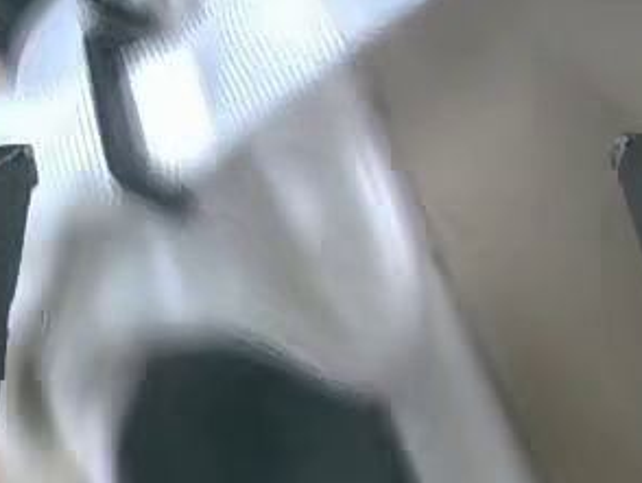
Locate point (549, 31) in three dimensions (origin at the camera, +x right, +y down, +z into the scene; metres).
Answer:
(0.038, -0.035, 0.143)

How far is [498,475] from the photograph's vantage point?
15.3cm

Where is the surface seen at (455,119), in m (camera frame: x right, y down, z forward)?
(0.025, -0.023, 0.158)

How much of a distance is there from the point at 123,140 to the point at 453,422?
3.10 inches

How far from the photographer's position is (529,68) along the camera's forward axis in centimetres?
14.7

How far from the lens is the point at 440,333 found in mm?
161

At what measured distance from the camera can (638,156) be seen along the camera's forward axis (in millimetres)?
99

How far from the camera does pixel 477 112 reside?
0.509 feet

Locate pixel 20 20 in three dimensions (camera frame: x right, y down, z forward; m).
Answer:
(-0.069, -0.050, 0.189)

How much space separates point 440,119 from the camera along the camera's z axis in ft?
0.53

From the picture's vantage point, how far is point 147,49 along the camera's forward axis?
128mm

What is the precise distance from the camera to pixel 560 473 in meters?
0.14

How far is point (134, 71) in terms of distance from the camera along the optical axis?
12.4cm

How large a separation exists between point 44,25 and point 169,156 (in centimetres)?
7.8

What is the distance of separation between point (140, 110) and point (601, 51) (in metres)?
0.07
